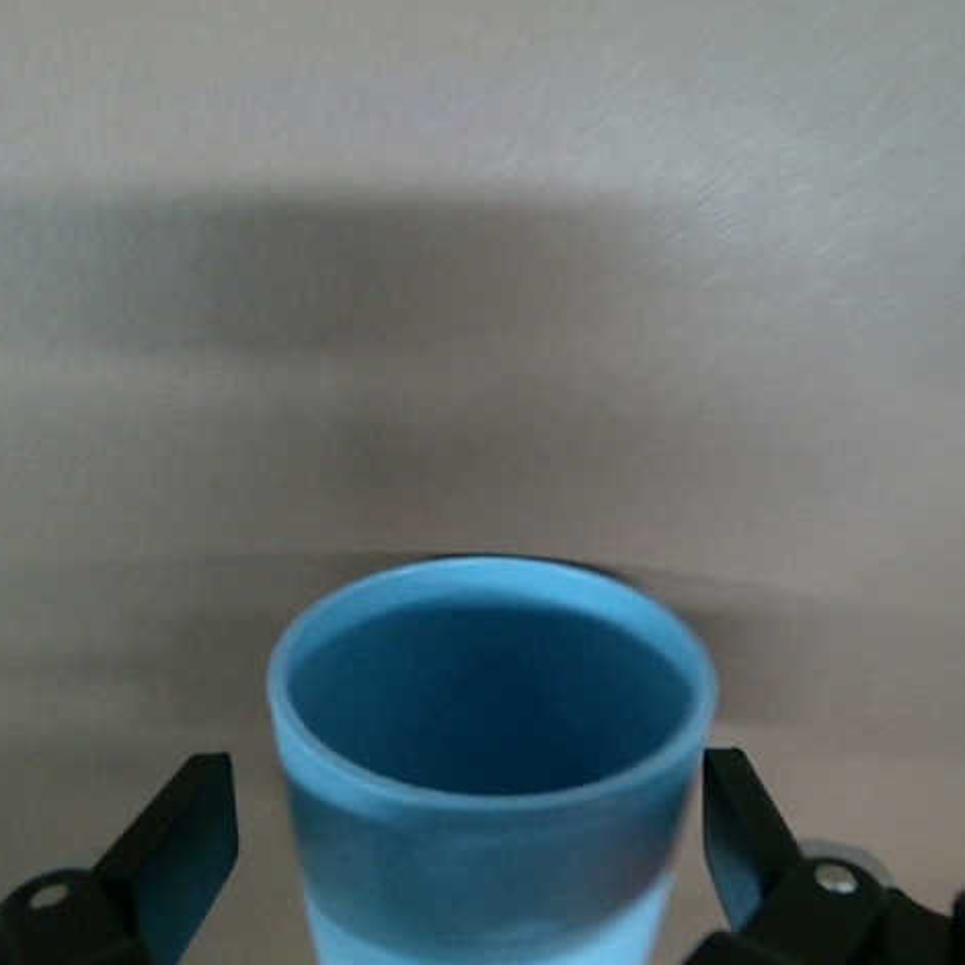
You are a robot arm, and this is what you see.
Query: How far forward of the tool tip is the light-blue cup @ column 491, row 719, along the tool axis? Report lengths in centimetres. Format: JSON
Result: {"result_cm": 1.7}
